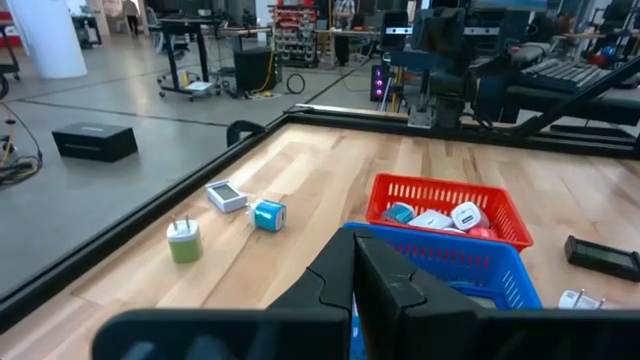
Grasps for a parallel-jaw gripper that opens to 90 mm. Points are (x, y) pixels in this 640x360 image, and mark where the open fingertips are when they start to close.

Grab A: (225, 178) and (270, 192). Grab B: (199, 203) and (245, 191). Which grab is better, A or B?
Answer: B

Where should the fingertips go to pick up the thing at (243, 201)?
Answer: [[202, 190], [250, 207]]

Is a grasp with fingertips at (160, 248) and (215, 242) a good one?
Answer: Yes

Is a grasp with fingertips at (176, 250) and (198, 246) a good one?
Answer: No

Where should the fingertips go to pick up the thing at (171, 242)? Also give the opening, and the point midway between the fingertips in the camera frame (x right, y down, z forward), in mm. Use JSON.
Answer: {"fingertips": [[161, 252], [212, 244]], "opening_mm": 52, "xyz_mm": [-146, 70, 347]}

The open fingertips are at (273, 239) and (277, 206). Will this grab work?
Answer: Yes

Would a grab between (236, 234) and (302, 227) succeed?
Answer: No

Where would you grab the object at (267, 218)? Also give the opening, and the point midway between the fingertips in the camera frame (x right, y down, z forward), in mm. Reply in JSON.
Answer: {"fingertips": [[246, 217], [288, 227]], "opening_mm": 58, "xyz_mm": [-69, 48, 397]}

